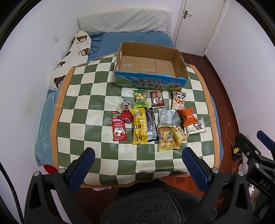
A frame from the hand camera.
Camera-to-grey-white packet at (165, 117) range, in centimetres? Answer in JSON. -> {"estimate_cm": 43.5}
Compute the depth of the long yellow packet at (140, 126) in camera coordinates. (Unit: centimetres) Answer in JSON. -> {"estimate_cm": 41.9}
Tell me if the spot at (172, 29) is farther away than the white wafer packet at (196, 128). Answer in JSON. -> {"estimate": true}
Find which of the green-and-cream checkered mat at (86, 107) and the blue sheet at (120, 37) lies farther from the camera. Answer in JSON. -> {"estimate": "blue sheet"}
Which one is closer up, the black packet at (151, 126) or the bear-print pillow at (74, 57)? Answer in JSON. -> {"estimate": "black packet"}
